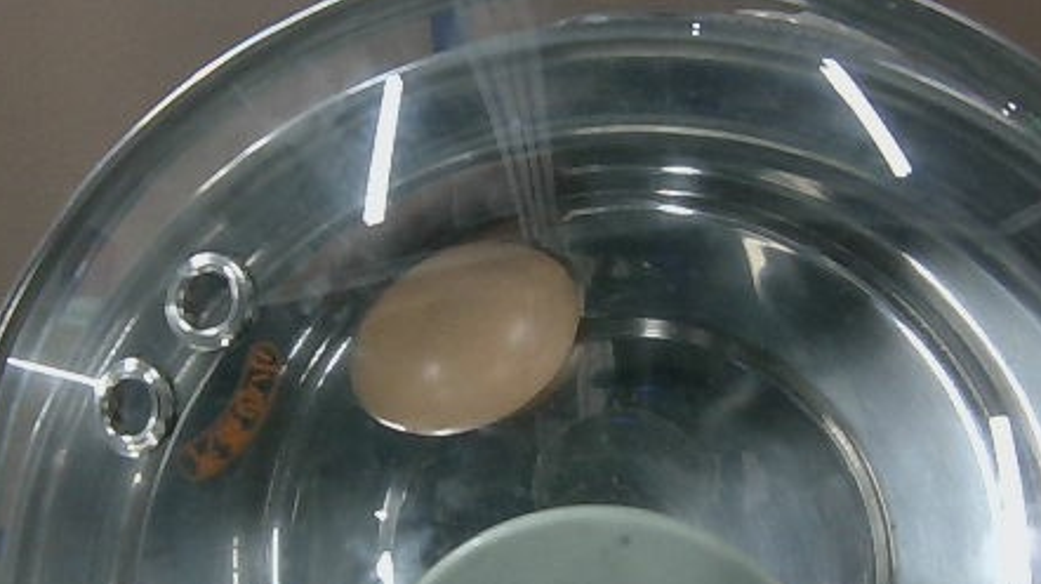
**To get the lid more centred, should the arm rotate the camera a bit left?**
no

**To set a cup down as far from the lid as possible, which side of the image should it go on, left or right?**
left

